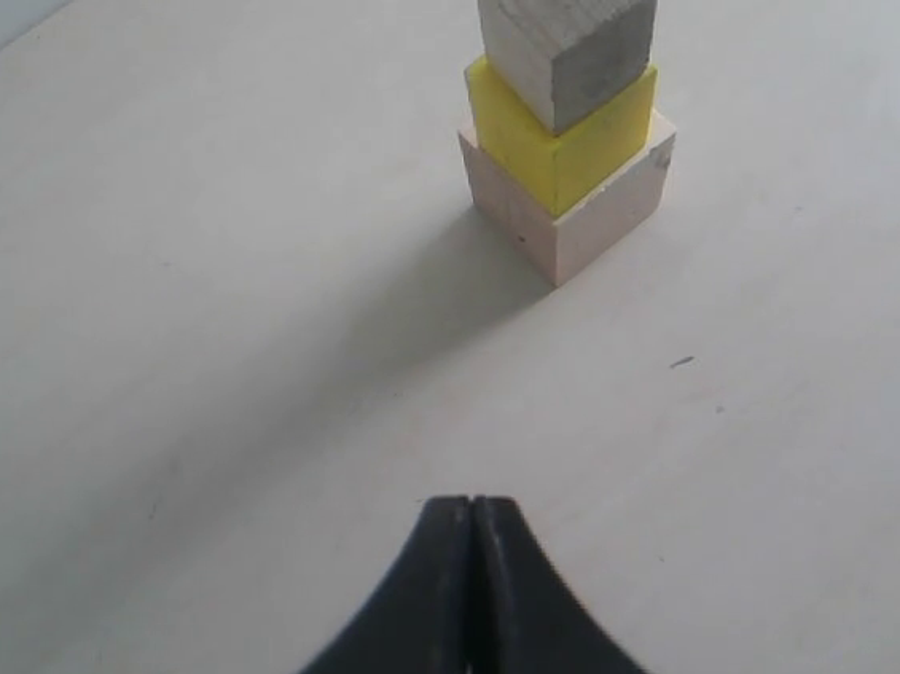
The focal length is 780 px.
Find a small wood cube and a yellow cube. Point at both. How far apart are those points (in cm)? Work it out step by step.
Small wood cube: at (563, 246), depth ≈ 41.1 cm
Yellow cube: at (559, 168), depth ≈ 34.3 cm
Gap across the image ≈ 2.7 cm
Depth gap = 41.1 − 34.3 = 6.8 cm
Straight-line distance = √(gap across the image² + depth gap²) = √(2.7² + 6.8²) = 7.3 cm
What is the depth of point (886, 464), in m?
0.404
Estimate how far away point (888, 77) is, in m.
0.473
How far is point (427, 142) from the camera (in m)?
0.496
